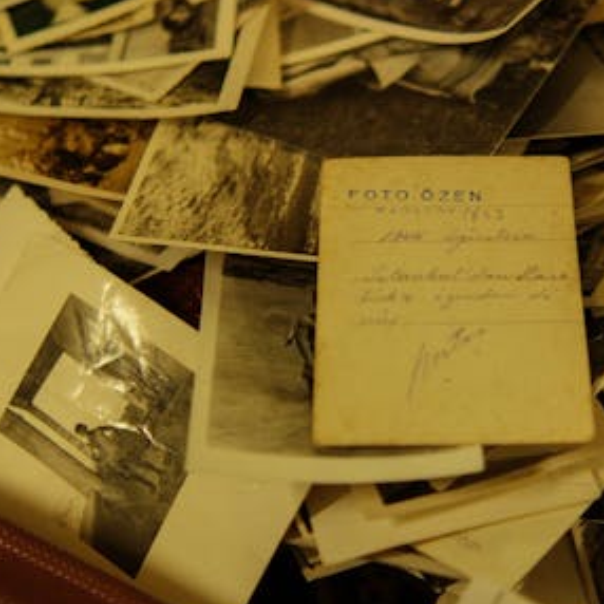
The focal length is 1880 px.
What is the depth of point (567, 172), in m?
0.56
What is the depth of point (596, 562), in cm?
55.2
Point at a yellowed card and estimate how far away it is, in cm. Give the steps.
Pixel: (448, 303)
Endpoints: (429, 157), (467, 442)
Apparent size = sqrt((467 - 429)**2 + (442 - 157)**2) = 288 px
True size ~ 8.2 cm
Distance = focal length * true size / apparent size = 1880 * 8.2 / 288 = 53.5 cm
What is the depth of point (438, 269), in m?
0.55
